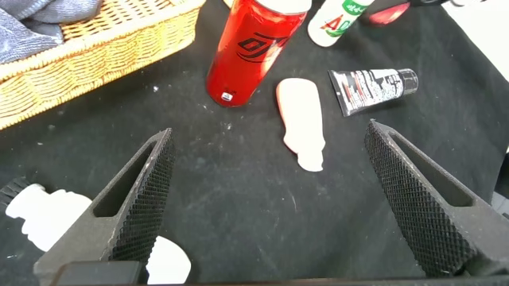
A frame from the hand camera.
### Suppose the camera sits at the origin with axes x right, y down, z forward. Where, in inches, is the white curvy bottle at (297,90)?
(2.3, -2.5, 12.4)

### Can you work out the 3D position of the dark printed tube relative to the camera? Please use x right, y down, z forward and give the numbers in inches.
(6.8, -3.1, 14.7)

